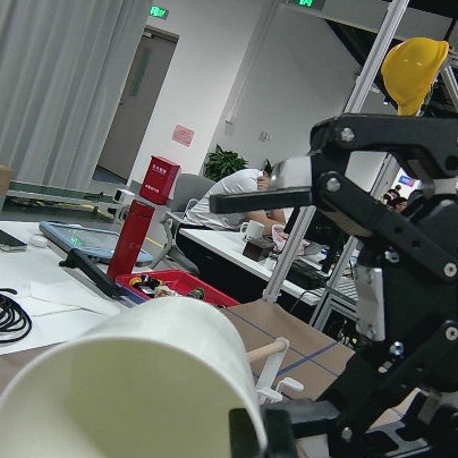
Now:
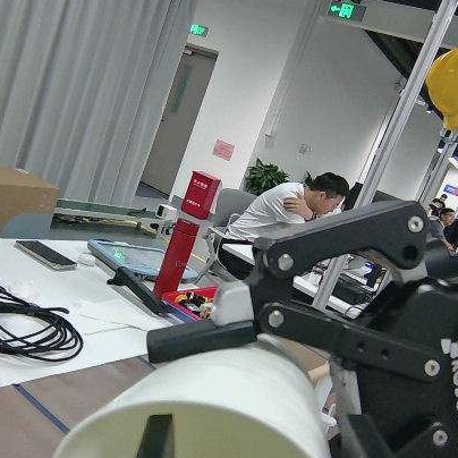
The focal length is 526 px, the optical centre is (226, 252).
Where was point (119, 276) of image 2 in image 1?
[71, 258]
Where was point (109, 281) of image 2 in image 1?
[61, 263]
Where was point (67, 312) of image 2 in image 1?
[15, 293]
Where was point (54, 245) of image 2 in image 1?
[4, 226]
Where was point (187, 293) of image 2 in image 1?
[142, 275]
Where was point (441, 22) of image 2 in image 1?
[395, 12]
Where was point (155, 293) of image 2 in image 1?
[109, 275]
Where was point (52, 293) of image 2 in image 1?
[0, 274]
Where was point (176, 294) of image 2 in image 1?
[130, 276]
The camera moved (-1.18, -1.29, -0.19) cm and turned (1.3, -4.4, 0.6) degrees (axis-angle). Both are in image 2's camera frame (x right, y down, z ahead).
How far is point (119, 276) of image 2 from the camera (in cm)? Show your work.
Same point in image 1: (71, 258)
Lens distortion: small
With the camera's turn undone = (71, 258) rotated by (-1.3, 4.4, -0.6) degrees = (114, 271)
Shift in x = 114 - 119 = -5 px, too small to triangulate
Estimated depth ≈ 138.8 cm
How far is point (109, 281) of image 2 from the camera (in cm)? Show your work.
Same point in image 1: (61, 263)
Lens distortion: small
With the camera's turn undone = (61, 263) rotated by (-1.3, 4.4, -0.6) degrees = (104, 276)
Shift in x = 104 - 109 = -5 px, too small to triangulate
Estimated depth ≈ 137.1 cm
